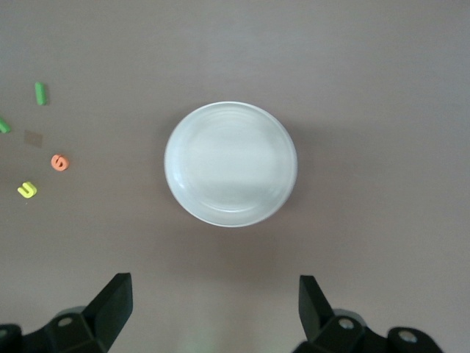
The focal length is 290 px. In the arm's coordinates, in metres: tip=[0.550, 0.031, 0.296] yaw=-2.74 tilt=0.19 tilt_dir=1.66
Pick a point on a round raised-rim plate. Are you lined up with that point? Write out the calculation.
Round raised-rim plate: at (230, 157)
Where the gripper would land: (239, 160)
Gap right in the picture ~ -0.013 m
Gap up in the picture ~ 0.005 m
Picture right, in the arm's axes = (cos(yaw), sin(yaw)) = (cos(-2.74), sin(-2.74)) = (-0.920, -0.391)
Picture up, in the arm's axes = (-sin(yaw), cos(yaw)) = (0.391, -0.920)
Move = gap right * picture right + gap up * picture up = -0.013 * (-0.920, -0.391) + 0.005 * (0.391, -0.920) = (0.014, 0.000) m
New position = tip + move = (0.550, 0.031) + (0.014, 0.000) = (0.564, 0.031) m
Distance to move = sqrt(0.014**2 + 0.000**2) = 0.014 m
Lined up (within 0.02 m)? 0.014 < 0.02, so yes
